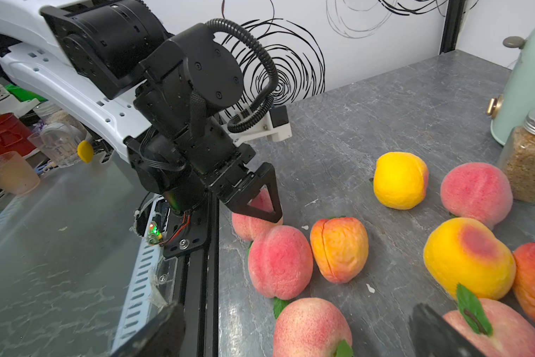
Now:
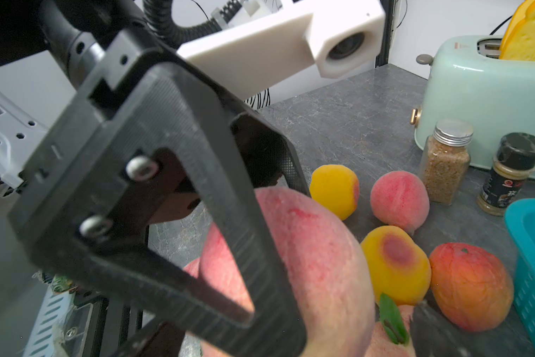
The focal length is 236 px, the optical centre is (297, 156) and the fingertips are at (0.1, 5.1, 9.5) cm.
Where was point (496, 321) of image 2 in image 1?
out of view
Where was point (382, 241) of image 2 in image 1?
[461, 231]
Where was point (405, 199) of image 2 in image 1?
[485, 192]
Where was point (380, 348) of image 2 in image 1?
[460, 335]
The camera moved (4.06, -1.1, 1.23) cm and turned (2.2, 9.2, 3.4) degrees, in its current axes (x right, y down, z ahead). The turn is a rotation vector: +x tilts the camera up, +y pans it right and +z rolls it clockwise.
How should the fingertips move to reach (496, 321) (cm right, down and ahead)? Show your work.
Match in image 1: out of view, so can't triangulate
Depth by eye ≈ 21.3 cm
Right of the camera ≈ 18.1 cm
Down from the camera ≈ 13.9 cm
From the fingertips = (right, down, depth) - fingertips = (18.1, 13.9, 21.3) - (0.1, 5.1, 9.5) = (18.0, 8.8, 11.8) cm
Would closing now pinch that exact spot? no
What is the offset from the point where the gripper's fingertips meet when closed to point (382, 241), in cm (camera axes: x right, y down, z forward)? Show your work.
Match in image 1: (461, 231)
Lens distortion: small
With the camera's turn undone = (461, 231) rotated by (-2.2, -9.2, -3.4) degrees = (415, 226)
Parallax in x = 415 - 382 = 33 px
Pixels from centre = 415 - 297 = 118 px
Depth = (focal length * move right - pixels from centre * move ahead) / parallax = (236 * 4.06 - 118 * 1.23) / 33 = (958.16 - 145.14) / 33 = 813.02 / 33 = 24.6 cm
Right of the camera ≈ 8.9 cm
Down from the camera ≈ 8.3 cm
From the fingertips = (right, down, depth) - fingertips = (8.9, 8.3, 24.6) - (0.1, 5.1, 9.5) = (8.8, 3.2, 15.1) cm
Would closing now pinch that exact spot? no
